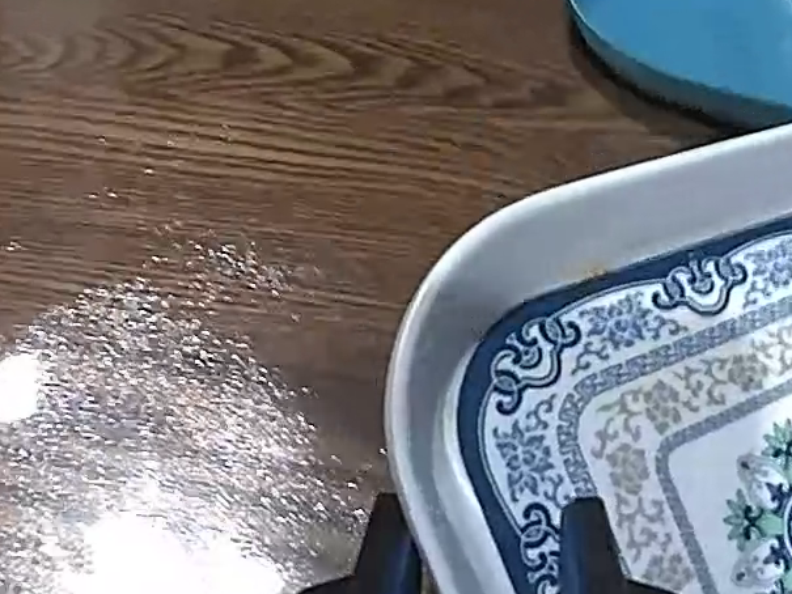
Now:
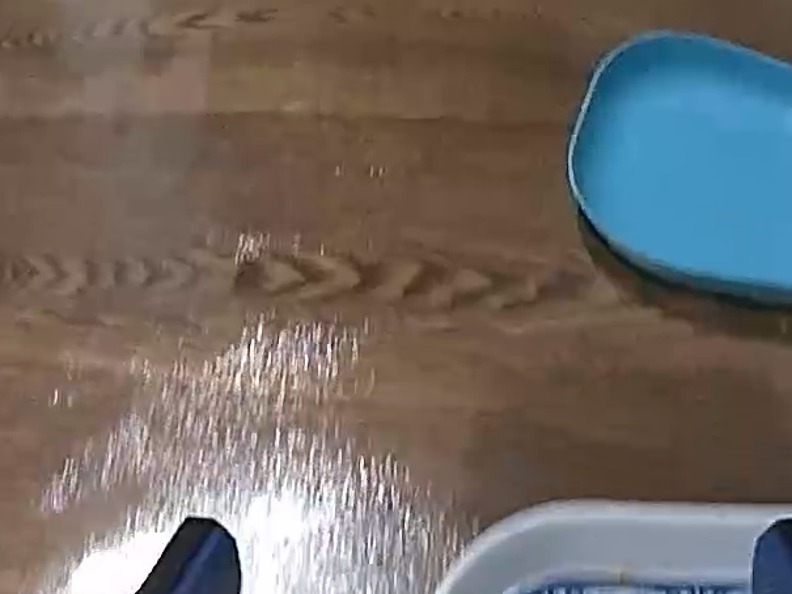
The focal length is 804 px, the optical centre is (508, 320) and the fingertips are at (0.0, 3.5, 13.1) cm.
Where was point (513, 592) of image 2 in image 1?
[479, 349]
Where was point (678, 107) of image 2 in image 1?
out of view
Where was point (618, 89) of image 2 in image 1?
out of view
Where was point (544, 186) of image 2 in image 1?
[533, 13]
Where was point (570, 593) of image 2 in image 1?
[544, 326]
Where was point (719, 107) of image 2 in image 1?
out of view
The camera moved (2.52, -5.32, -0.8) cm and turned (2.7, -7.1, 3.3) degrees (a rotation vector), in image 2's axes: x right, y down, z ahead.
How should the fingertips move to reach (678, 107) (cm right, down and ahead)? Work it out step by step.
Match in image 1: out of view, so can't triangulate
Depth ~ 32.1 cm
Right of the camera ~ 7.1 cm
Down from the camera ~ -8.8 cm
Offset = (right, down, depth) - fingertips = (7.1, -8.8, 32.1) - (0.0, 3.5, 13.1) = (7.1, -12.3, 19.0) cm
Between the fingers? no
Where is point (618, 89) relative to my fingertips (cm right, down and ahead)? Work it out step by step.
Match in image 1: out of view, so can't triangulate
Depth ~ 30.8 cm
Right of the camera ~ 4.4 cm
Down from the camera ~ -9.2 cm
Offset = (right, down, depth) - fingertips = (4.4, -9.2, 30.8) - (0.0, 3.5, 13.1) = (4.4, -12.7, 17.7) cm
Between the fingers? no
